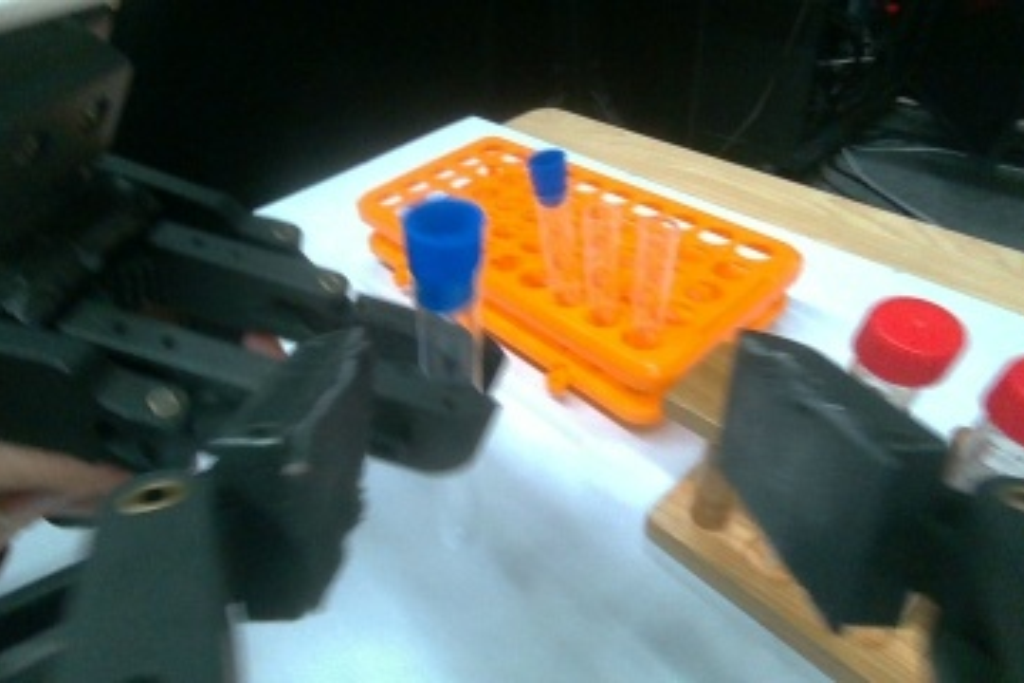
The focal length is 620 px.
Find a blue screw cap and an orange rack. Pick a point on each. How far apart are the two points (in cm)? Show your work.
Blue screw cap: at (448, 220), depth ≈ 11.9 cm
Orange rack: at (618, 368), depth ≈ 26.9 cm
Offset in the image plane ≈ 7.4 cm
Depth offset = 26.9 - 11.9 = 15.0 cm
Total distance = √(offset in the image plane² + depth offset²) = √(7.4² + 15.0²) = 16.7 cm
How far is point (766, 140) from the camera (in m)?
1.495
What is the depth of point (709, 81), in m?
1.430
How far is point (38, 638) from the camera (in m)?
0.249
